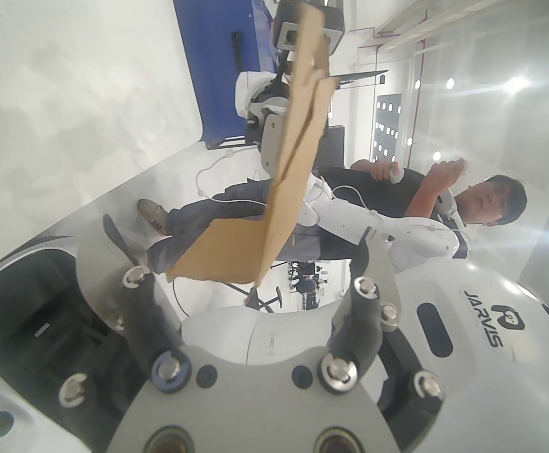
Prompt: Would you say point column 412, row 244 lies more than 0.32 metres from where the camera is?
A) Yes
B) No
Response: A)

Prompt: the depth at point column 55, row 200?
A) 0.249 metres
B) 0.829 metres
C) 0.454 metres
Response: A)

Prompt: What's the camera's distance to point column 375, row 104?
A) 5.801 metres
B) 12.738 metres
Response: A)

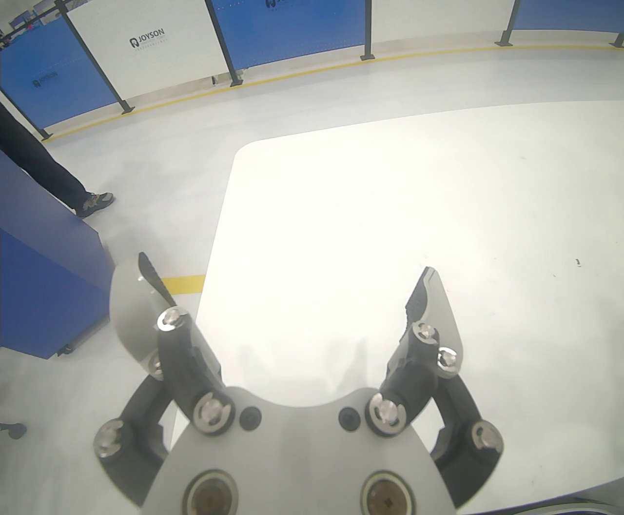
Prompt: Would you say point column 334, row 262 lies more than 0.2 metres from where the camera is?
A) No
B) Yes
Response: B)

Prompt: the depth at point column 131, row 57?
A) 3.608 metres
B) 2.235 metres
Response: B)

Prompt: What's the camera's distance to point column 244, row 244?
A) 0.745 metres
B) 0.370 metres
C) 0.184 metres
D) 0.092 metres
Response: B)

